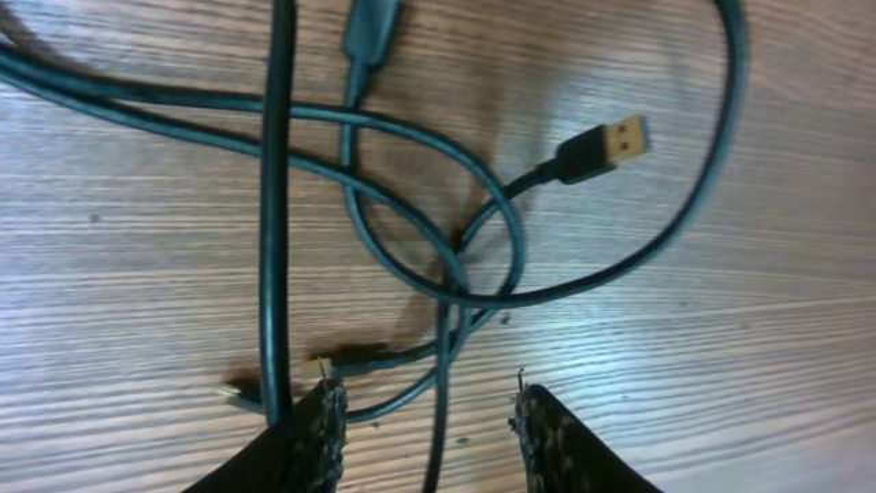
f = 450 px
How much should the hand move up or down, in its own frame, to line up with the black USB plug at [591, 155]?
up: 1.4 in
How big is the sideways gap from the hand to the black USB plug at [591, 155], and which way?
right: 2.0 in
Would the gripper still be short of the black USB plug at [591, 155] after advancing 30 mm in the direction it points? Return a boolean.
true
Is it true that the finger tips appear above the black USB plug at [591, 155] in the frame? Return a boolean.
false
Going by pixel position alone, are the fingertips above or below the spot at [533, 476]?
above
